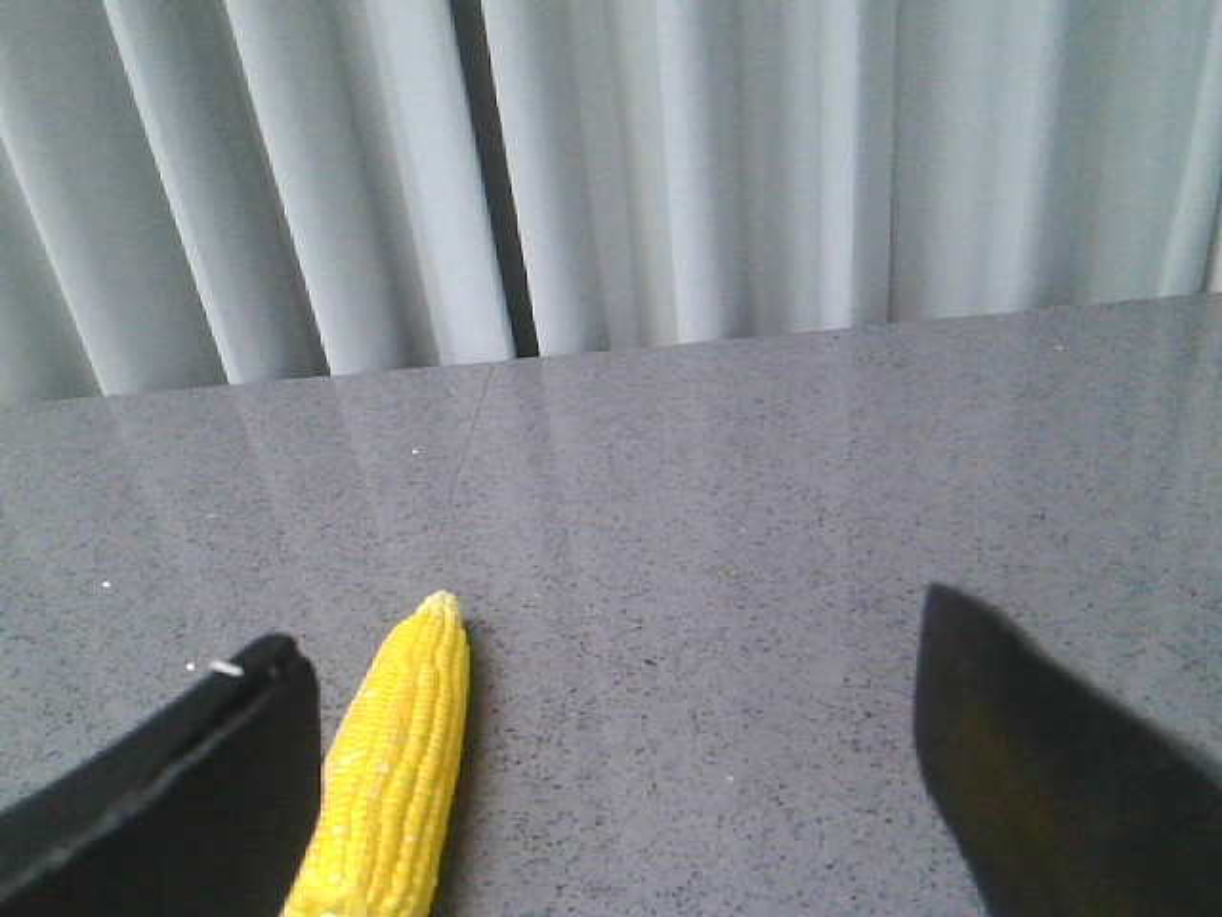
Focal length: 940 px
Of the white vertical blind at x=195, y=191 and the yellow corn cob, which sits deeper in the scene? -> the white vertical blind
